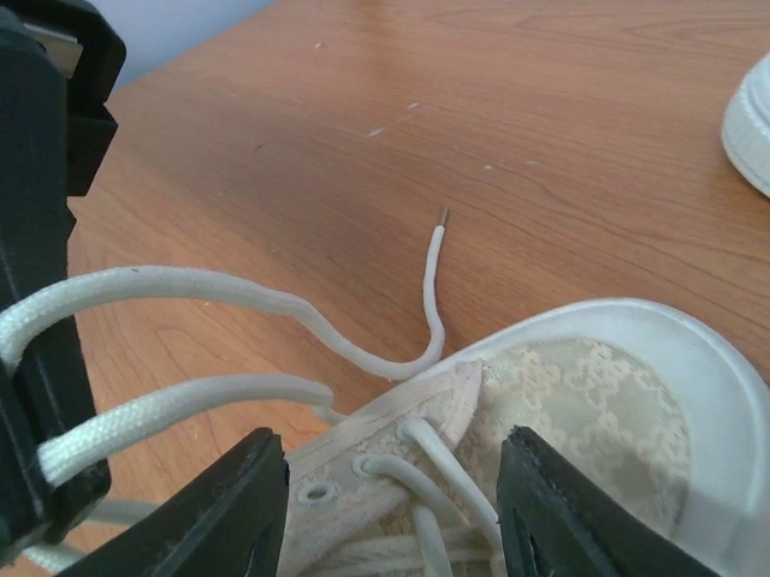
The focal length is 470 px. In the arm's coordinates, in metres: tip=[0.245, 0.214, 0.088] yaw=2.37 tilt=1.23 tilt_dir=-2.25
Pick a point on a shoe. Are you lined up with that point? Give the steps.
Shoe: pixel (747, 117)
Spot straight below the gripper: (416, 499)
Error right in the image: about 0.146 m
Error up in the image: about 0.152 m
Image right, in the arm's axes = (cos(yaw), sin(yaw)) = (cos(2.37), sin(2.37)) = (-0.717, 0.697)
Image up, in the arm's axes = (-sin(yaw), cos(yaw)) = (-0.697, -0.717)
Move = error right * image right + error up * image up = 0.146 * (-0.717, 0.697) + 0.152 * (-0.697, -0.717) = (-0.211, -0.007) m
New position = tip + move = (0.245, 0.214) + (-0.211, -0.007) = (0.034, 0.207) m
Length of the move = sqrt((-0.211)^2 + (-0.007)^2) = 0.211 m
Lined up (within 0.02 m)? 0.211 >= 0.02, so no
